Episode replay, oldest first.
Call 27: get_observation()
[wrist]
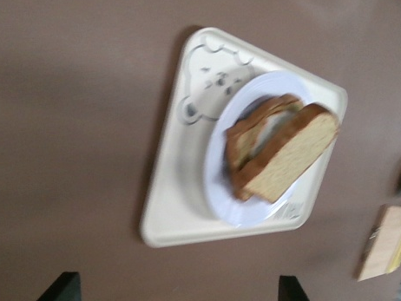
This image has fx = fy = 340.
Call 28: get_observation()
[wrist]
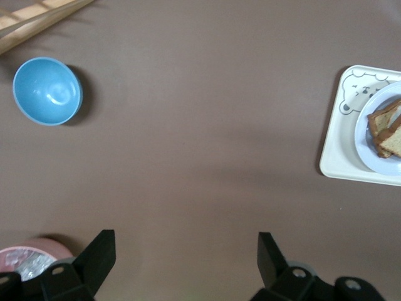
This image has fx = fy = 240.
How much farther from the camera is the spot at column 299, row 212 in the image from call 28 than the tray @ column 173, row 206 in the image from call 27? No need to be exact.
20 centimeters
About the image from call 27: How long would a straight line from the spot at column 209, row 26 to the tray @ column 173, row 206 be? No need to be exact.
22 centimeters
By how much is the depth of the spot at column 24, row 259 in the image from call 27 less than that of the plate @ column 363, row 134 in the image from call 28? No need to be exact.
24 centimeters
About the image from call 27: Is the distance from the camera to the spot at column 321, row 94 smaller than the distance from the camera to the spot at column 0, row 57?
no
